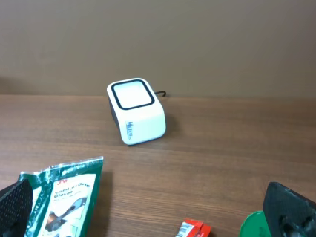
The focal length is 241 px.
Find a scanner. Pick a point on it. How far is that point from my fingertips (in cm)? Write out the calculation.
Where the fingertips would meet: at (147, 193), depth ≈ 9.5 cm
Scanner: at (134, 111), depth ≈ 44.5 cm
Forward = object depth - fingertip depth = 44.5 - 9.5 = 35.0 cm
Right of the fingertips ≈ -2.5 cm
Down from the fingertips ≈ -2.4 cm
Total distance = √(forward² + right² + down²) = √(35.0² + (-2.5)² + (-2.4)²) = 35.2 cm
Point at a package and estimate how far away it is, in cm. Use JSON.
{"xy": [62, 198], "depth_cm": 31.4}
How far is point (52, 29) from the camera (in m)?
0.626
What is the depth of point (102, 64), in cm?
64.6
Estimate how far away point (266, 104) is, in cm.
56.3
